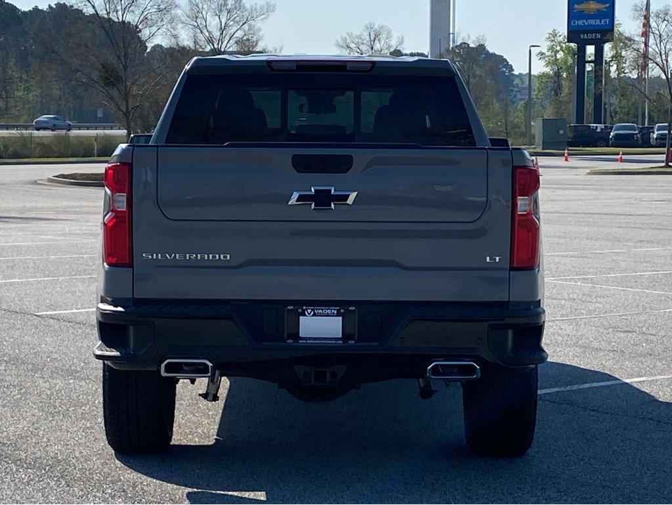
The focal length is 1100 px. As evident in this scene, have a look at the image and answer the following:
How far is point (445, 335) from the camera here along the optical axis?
5051 mm

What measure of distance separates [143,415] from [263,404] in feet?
5.22

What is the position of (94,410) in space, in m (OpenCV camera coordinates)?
(-1.47, 0.96, 6.68)

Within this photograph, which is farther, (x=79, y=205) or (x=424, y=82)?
(x=79, y=205)

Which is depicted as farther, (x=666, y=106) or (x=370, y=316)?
(x=666, y=106)

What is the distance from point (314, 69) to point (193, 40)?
73.0 m

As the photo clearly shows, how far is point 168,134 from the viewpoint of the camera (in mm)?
6117

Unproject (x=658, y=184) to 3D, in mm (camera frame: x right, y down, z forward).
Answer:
(10306, -2160, 35094)

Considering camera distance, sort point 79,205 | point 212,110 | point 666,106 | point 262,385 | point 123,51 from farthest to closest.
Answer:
point 666,106, point 123,51, point 79,205, point 262,385, point 212,110

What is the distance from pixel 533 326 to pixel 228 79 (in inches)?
90.9

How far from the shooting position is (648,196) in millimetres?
29469

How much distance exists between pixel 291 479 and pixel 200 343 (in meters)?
0.84

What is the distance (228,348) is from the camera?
5.05 meters

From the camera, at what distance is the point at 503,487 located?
522 cm

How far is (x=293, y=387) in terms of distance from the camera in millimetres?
5512

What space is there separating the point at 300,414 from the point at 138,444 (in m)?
1.37

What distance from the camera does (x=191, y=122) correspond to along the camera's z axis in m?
6.29

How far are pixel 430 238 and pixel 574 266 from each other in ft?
32.1

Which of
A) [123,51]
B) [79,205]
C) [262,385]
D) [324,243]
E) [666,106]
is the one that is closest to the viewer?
[324,243]

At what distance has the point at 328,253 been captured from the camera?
5.04m

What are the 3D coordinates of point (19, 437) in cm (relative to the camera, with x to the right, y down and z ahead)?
(-174, 101, 602)

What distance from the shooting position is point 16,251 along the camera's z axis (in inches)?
635

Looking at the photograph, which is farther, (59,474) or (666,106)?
(666,106)
